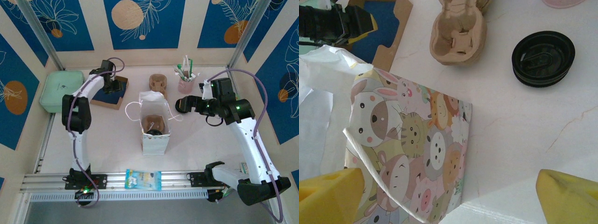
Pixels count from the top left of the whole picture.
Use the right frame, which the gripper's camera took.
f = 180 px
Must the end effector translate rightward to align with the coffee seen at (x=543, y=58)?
Yes.
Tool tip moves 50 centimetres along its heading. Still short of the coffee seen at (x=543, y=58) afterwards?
No.
